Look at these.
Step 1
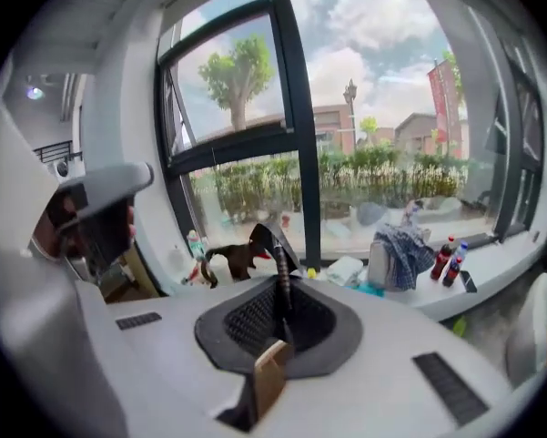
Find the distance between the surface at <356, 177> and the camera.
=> roughly 61.8 cm
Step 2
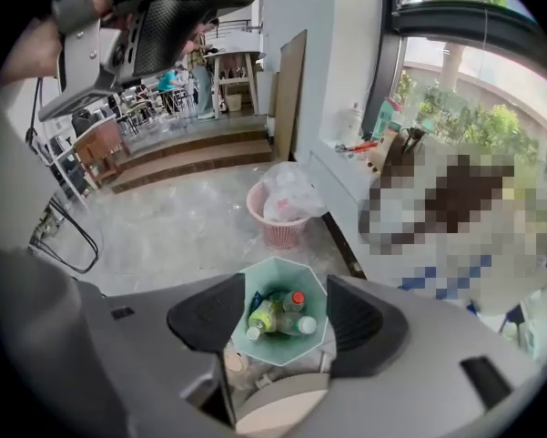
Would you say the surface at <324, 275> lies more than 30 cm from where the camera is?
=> yes
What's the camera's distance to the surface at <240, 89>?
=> roughly 164.6 cm
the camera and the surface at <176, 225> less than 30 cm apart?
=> no
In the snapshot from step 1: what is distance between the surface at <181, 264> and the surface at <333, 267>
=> roughly 95.2 cm
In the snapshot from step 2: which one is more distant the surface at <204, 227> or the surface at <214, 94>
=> the surface at <214, 94>
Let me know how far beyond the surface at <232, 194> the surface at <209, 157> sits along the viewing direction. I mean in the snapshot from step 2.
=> roughly 16.6 cm
